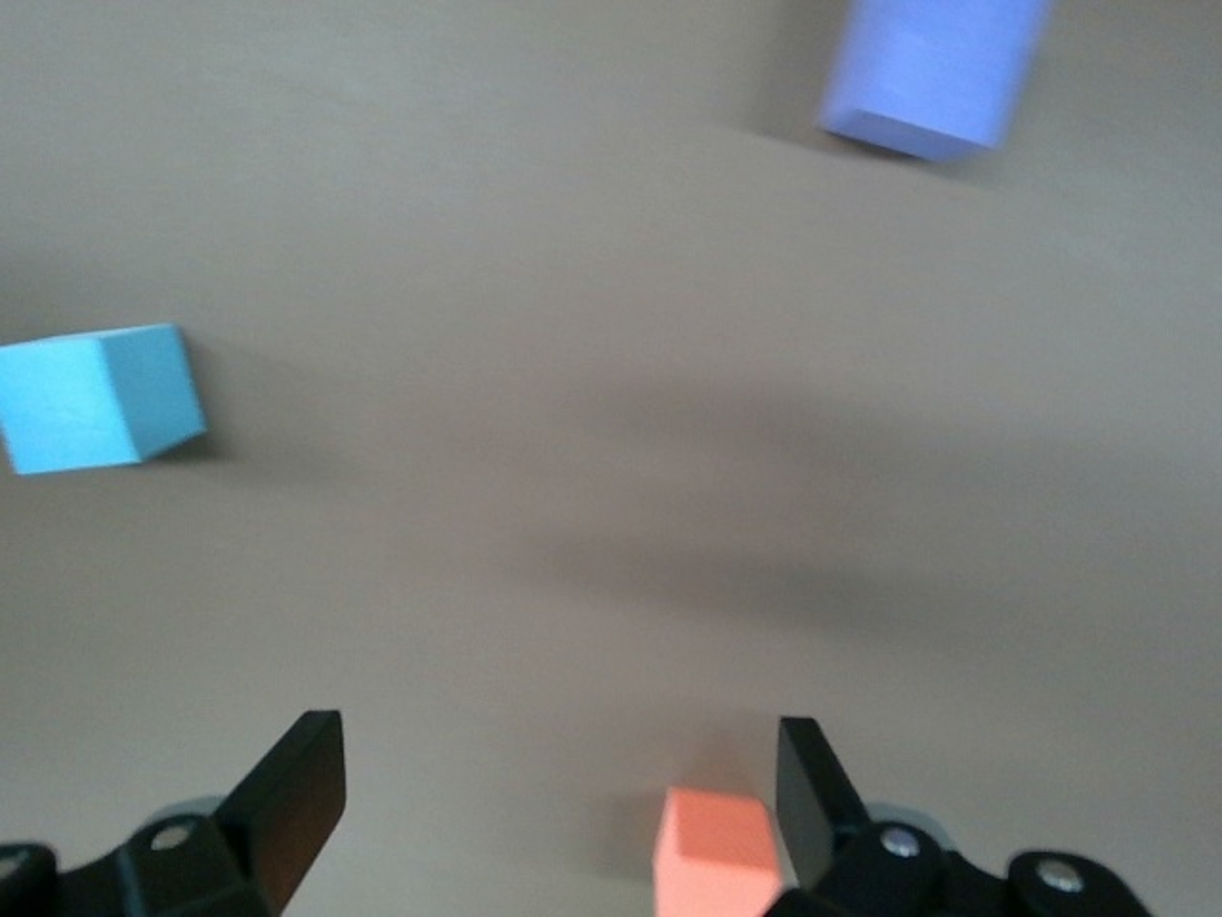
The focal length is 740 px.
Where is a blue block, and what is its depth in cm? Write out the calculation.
Pixel: (96, 400)
Edges: (92, 332), (107, 465)
Size in pixels = √((107 − 92)² + (465 − 332)²) = 134 px
Actual size ≈ 6.3 cm
Distance from the camera = focal length × actual size / size in pixels = 740 × 6.3 / 134 = 34.8 cm
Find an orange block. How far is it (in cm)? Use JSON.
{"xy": [715, 854], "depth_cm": 42.7}
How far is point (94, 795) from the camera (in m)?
0.480
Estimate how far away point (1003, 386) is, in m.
0.397
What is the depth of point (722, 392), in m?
0.400
